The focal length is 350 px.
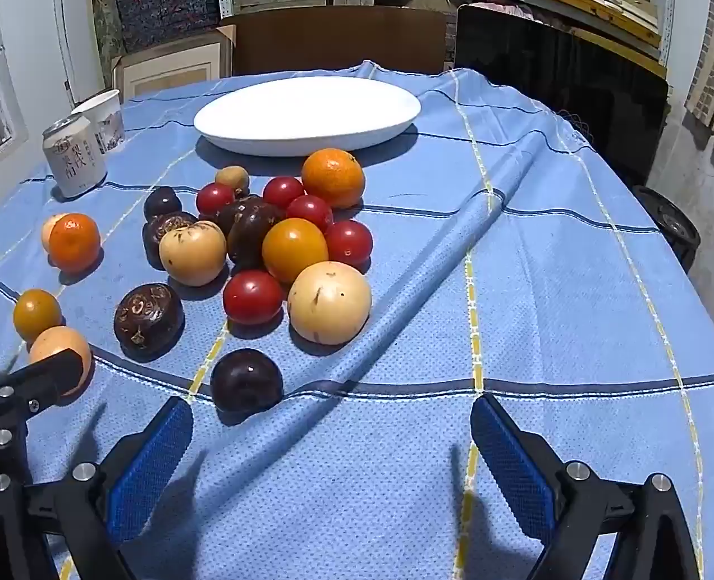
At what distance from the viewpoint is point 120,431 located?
0.132 m

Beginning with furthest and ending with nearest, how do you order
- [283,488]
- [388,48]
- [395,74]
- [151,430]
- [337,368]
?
[388,48]
[395,74]
[337,368]
[283,488]
[151,430]

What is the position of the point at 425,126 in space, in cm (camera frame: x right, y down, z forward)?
(8.7, -20.1, 38.8)

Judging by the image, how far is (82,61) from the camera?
0.916 meters

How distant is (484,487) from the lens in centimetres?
12.3

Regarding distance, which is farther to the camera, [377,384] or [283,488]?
[377,384]

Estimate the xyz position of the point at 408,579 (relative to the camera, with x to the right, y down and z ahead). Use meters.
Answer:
(0.022, 0.110, 0.097)

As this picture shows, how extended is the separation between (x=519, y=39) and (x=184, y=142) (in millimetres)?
3196

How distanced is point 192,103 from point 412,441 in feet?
2.025

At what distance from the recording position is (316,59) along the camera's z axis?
1.130 meters

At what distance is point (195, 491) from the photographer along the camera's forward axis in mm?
116

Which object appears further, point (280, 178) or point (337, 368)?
point (280, 178)

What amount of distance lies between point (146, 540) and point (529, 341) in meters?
0.214

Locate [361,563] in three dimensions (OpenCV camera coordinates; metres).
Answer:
(0.004, 0.104, 0.101)

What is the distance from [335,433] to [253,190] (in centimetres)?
21.2

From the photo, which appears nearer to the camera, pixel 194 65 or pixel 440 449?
pixel 440 449

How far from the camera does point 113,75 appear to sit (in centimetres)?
108.2

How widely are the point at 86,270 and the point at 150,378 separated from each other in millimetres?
132

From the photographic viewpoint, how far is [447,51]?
1058 millimetres

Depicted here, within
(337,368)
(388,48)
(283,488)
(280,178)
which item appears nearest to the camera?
(283,488)

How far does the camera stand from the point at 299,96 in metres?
0.428

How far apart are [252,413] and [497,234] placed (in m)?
0.204

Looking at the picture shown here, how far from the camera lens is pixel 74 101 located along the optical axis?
97.4 cm
